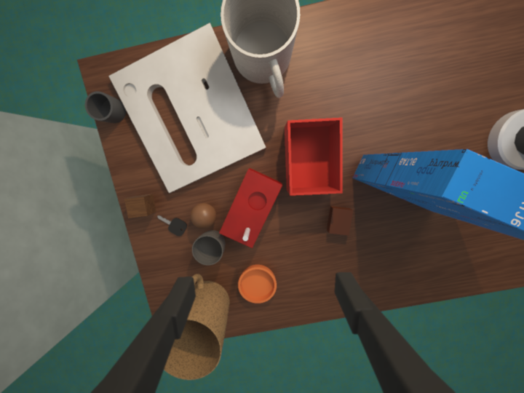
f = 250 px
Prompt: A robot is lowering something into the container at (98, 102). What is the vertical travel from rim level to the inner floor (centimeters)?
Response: about 3.1 cm

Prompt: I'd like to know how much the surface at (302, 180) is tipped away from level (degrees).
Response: about 0 deg

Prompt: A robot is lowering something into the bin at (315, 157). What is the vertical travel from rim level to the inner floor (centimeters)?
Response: about 6.0 cm

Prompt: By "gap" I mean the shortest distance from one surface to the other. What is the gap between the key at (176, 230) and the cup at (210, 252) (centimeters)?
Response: about 2.9 cm

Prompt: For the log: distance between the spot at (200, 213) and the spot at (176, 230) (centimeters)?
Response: about 7.2 cm

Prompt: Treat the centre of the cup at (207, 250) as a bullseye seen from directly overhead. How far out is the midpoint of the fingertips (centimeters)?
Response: about 12.2 cm

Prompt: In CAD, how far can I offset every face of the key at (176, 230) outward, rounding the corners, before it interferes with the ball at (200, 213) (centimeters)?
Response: about 2.2 cm

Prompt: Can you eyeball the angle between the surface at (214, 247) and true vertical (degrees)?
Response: about 90 deg

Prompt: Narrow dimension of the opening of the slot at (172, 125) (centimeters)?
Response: about 2.9 cm

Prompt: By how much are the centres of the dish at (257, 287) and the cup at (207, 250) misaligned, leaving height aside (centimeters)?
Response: about 10.3 cm

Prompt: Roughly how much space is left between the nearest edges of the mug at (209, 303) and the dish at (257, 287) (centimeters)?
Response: about 2.5 cm

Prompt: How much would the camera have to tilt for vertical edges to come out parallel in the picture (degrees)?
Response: about 81 deg

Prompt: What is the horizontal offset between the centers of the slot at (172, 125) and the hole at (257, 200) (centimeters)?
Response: about 17.1 cm

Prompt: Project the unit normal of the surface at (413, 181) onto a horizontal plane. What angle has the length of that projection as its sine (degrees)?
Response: about 90 deg

